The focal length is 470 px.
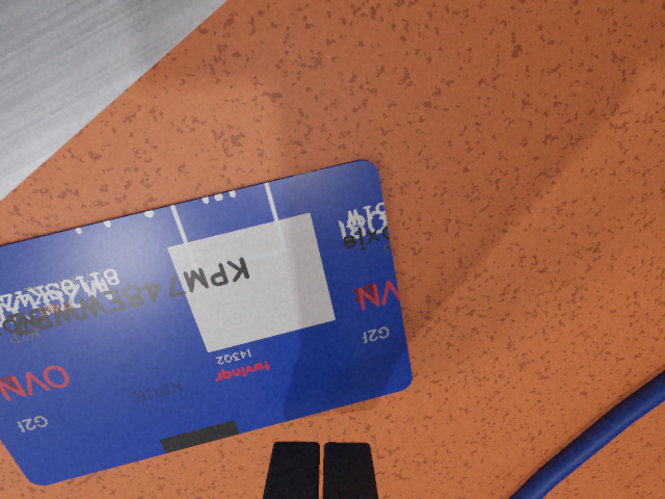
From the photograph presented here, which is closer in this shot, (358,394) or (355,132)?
(355,132)

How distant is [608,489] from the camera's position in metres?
0.13

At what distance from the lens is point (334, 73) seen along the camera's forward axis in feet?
0.26

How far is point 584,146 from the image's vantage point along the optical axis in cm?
9.1

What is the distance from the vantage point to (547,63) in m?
0.08

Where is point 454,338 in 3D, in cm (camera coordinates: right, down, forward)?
(2.7, 2.0, 10.4)

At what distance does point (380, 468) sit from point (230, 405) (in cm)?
4.3

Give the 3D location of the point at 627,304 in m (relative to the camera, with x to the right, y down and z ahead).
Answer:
(0.067, 0.012, 0.108)

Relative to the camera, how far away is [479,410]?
0.11 meters

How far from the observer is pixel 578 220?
97 mm

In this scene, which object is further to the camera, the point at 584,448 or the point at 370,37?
the point at 584,448

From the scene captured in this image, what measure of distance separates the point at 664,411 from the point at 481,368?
0.186 ft

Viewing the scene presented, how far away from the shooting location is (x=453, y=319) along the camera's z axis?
0.10 metres

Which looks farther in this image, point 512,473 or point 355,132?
point 512,473

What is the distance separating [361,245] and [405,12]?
1.60 inches

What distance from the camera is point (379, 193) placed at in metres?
0.09

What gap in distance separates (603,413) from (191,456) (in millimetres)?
102
